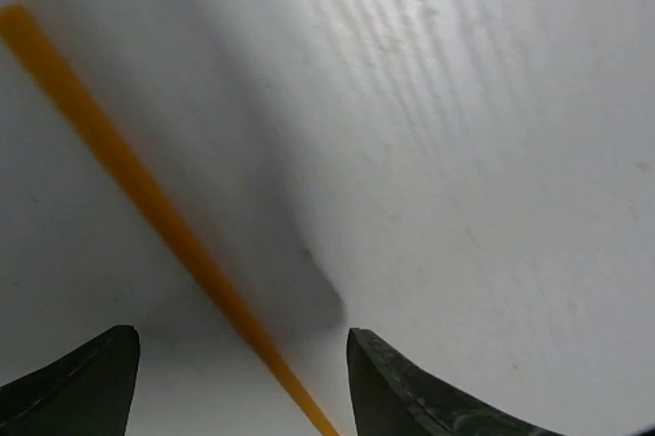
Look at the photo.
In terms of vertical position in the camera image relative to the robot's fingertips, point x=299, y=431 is further down.
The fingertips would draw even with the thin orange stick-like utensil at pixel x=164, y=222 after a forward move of 1.5 centimetres.
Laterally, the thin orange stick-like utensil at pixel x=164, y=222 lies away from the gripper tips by 1.9 centimetres to the left.
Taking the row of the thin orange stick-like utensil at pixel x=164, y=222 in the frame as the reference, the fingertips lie below it.
